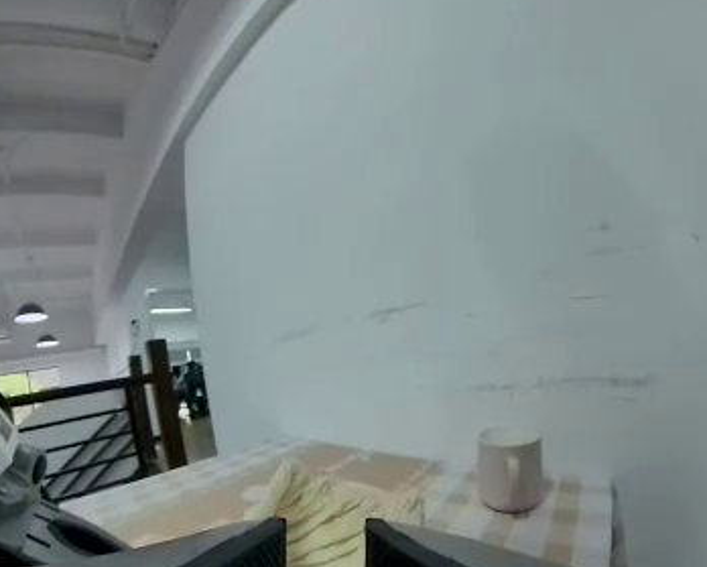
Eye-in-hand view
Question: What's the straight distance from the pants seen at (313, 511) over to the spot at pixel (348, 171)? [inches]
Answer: About 25.1 in

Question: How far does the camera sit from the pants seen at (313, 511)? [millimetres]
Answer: About 329 mm

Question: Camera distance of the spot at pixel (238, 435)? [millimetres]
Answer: About 967 mm

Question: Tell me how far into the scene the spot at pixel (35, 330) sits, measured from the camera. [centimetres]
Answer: About 369.9 cm

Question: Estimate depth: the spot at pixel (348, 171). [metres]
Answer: About 0.671 m

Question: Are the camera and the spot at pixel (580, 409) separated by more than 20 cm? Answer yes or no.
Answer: Yes

